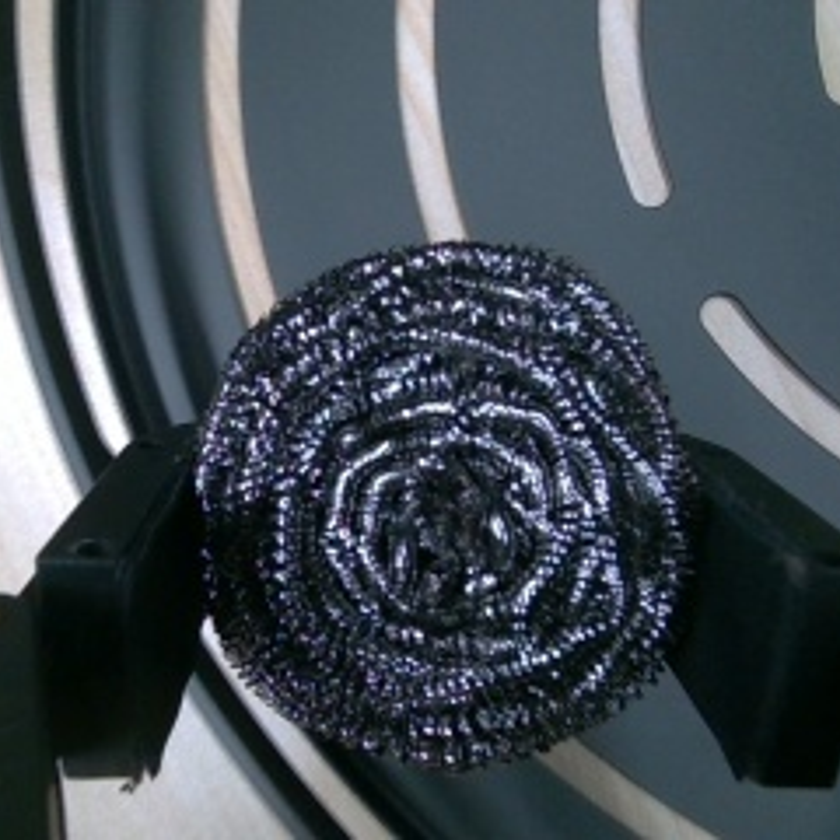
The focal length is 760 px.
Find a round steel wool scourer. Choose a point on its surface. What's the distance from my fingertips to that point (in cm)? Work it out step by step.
Where the fingertips would meet: pixel (405, 463), depth ≈ 11.2 cm
Round steel wool scourer: pixel (446, 488), depth ≈ 6.5 cm
Ahead = object depth − fingertip depth = 6.5 − 11.2 = -4.7 cm
Right of the fingertips ≈ 0.0 cm
Down from the fingertips ≈ -0.1 cm
Total distance = √(ahead² + right² + down²) = √((-4.7)² + 0.0² + (-0.1)²) = 4.7 cm
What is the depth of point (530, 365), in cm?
6.6
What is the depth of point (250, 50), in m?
0.16
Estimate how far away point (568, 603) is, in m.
0.07
